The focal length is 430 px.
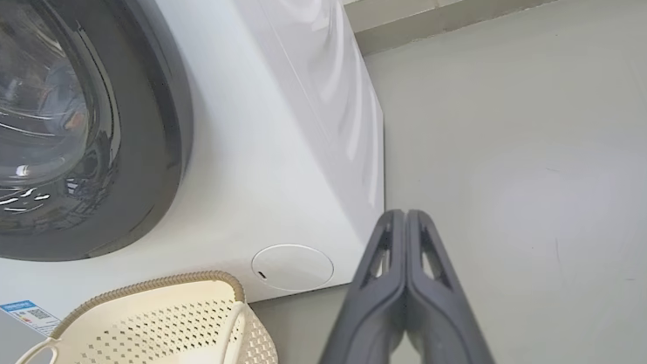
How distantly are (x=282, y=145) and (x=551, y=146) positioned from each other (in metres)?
0.491

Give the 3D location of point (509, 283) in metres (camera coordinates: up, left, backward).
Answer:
(-0.136, -0.248, -0.541)

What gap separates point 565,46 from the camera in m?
0.892

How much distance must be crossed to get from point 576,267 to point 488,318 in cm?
13.5

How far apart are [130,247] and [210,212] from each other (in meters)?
0.136

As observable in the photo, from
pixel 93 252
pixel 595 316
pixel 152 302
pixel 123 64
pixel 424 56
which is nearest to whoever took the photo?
pixel 123 64

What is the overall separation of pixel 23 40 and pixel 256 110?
0.234 metres

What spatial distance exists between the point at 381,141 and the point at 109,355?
0.565m

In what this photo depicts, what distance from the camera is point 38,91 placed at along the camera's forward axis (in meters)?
0.560

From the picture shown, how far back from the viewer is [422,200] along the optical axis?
2.358ft

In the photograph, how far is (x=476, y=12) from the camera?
110.9 cm

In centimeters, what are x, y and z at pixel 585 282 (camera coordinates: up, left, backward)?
(-12.8, -33.0, -49.6)

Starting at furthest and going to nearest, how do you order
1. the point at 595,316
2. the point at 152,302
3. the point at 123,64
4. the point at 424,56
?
the point at 424,56 > the point at 152,302 > the point at 595,316 > the point at 123,64

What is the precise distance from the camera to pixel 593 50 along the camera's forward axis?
33.08 inches

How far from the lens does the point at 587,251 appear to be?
0.524 metres

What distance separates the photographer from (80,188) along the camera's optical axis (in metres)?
0.495

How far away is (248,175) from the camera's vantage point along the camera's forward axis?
49.5 centimetres

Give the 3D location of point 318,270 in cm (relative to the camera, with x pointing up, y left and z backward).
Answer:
(-12.2, 0.5, -60.1)

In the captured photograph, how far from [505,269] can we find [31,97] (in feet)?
2.067

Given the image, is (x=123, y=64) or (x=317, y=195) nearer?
(x=123, y=64)

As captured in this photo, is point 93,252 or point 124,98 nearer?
point 124,98

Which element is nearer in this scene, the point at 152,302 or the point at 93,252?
the point at 93,252

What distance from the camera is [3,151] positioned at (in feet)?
1.871
